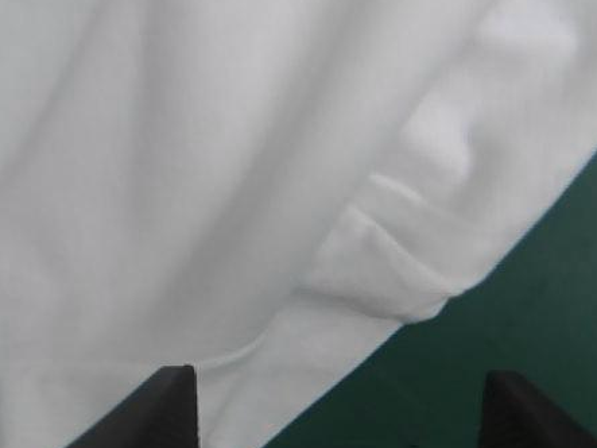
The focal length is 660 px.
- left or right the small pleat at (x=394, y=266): right
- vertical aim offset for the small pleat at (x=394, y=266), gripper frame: up: 11mm
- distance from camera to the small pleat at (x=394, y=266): 159mm
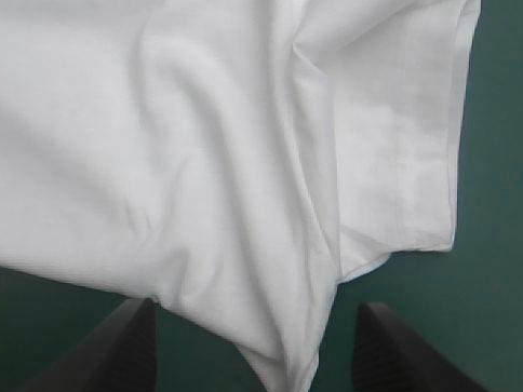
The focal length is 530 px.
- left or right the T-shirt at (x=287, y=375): right
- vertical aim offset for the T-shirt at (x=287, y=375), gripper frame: down: 83mm
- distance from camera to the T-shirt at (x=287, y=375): 235mm
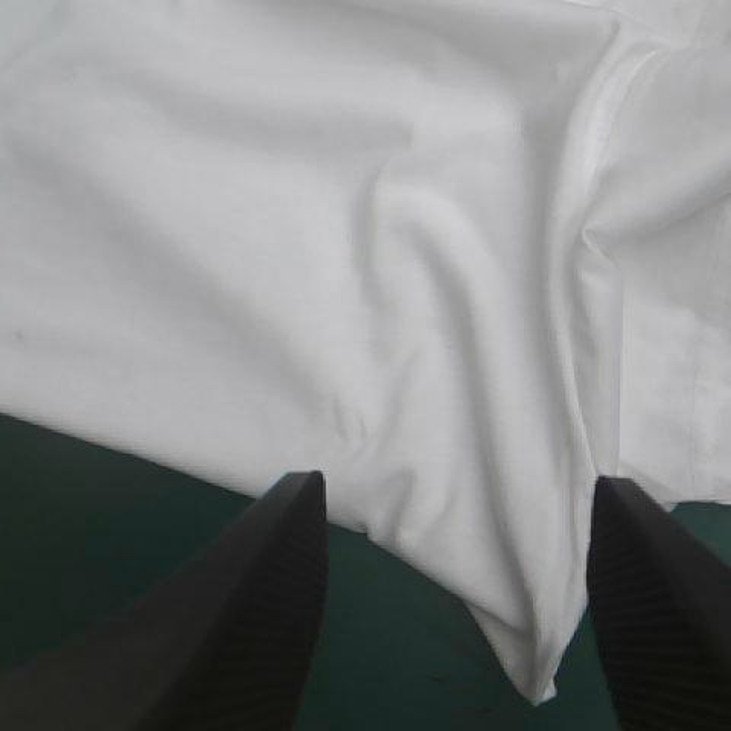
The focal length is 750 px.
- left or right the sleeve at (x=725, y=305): right
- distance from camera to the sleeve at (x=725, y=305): 275mm
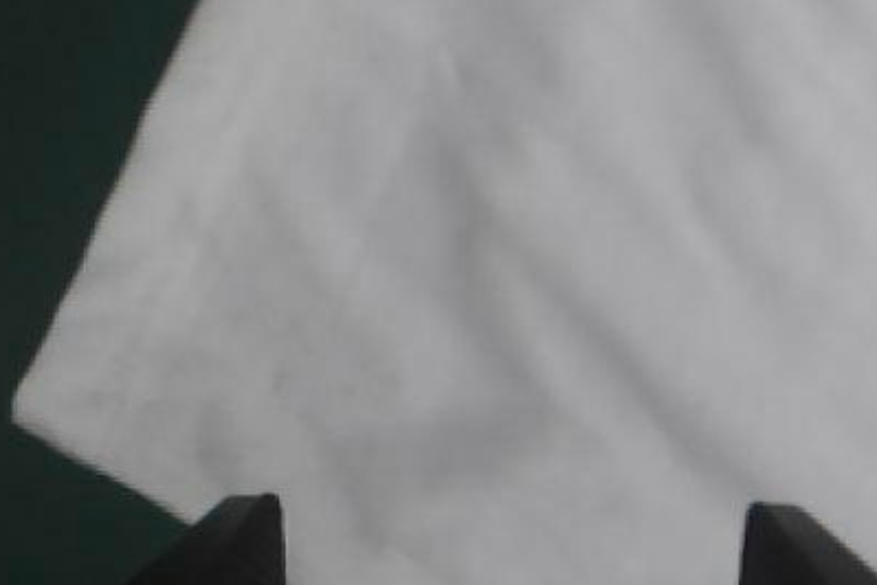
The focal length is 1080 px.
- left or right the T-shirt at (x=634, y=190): right
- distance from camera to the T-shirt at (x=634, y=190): 227mm
